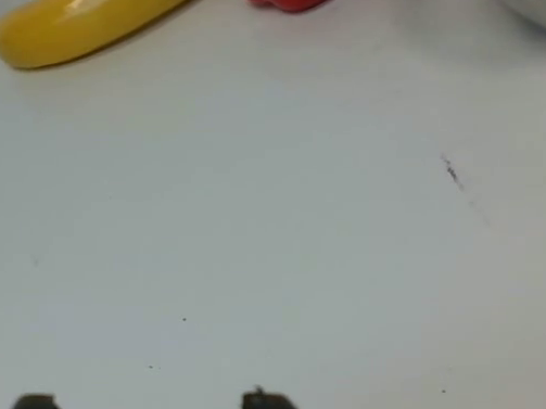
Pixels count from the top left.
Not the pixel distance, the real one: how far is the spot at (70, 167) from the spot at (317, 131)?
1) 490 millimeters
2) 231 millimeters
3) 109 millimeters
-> 3) 109 millimeters
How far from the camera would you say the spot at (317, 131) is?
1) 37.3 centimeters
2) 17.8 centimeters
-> 1) 37.3 centimeters
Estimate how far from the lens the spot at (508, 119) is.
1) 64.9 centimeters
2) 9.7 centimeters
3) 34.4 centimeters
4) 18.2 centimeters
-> 3) 34.4 centimeters
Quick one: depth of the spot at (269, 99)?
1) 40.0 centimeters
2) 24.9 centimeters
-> 1) 40.0 centimeters
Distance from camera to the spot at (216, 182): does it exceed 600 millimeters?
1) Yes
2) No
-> 2) No
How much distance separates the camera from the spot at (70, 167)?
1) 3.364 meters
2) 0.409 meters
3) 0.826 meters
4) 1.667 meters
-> 2) 0.409 meters
